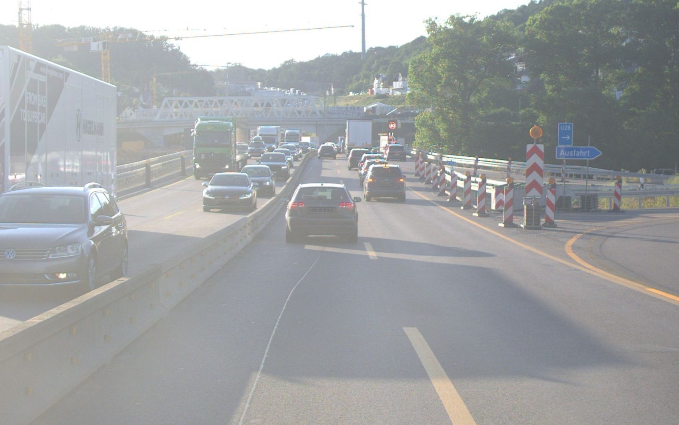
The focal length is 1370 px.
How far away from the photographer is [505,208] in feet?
163

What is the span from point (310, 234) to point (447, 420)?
22.4m

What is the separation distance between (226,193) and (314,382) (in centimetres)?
4030

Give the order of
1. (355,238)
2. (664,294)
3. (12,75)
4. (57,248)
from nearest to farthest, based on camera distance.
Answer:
(57,248), (664,294), (12,75), (355,238)

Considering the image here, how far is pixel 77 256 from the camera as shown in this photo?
18.1m

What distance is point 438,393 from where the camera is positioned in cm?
1024

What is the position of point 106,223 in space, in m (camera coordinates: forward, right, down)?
(19.06, -3.25, 0.15)

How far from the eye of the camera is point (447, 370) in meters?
11.5

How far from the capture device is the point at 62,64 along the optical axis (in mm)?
29453

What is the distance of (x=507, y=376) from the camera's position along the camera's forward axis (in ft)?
36.7

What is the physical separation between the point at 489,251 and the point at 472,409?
20928 millimetres

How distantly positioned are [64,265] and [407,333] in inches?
224

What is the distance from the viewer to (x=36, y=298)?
17.9m

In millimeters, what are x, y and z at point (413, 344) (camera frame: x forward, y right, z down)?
(13475, 732, 1288)

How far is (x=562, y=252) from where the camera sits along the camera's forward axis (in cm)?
3009

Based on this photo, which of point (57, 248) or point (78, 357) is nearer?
point (78, 357)

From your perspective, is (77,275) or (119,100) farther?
(119,100)

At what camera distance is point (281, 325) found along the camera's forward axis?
14.9 meters

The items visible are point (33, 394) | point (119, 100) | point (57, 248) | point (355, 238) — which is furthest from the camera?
point (119, 100)

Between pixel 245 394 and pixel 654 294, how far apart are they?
10871 mm

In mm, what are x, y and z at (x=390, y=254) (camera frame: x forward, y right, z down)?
(28491, 1063, 871)

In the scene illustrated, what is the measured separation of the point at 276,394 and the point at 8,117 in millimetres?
16207
